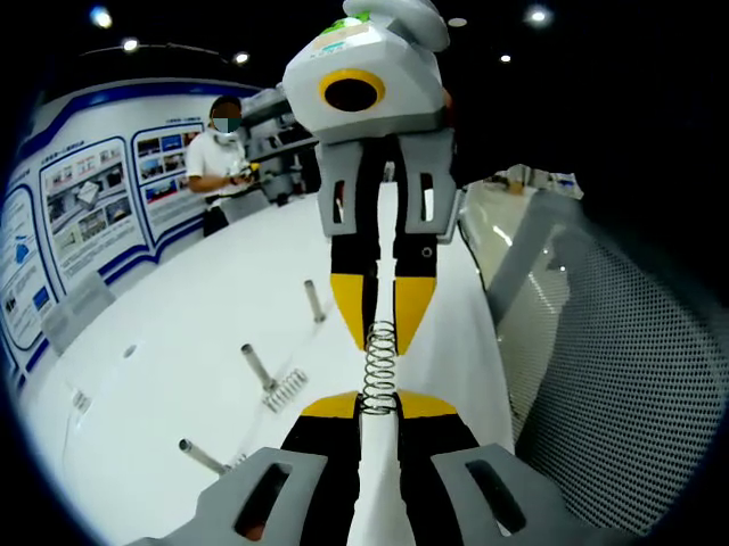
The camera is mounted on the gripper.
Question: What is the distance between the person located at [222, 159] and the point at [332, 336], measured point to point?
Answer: Just about 55.4 inches.

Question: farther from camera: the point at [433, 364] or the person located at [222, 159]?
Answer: The person located at [222, 159], I'd say.

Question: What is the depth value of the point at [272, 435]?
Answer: Maybe 6.6 inches.

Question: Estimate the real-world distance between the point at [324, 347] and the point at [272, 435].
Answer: I'd say 4.7 inches.

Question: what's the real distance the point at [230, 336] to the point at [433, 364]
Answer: It comes to 10.9 inches.

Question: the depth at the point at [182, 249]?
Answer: I'd say 70.1 inches.

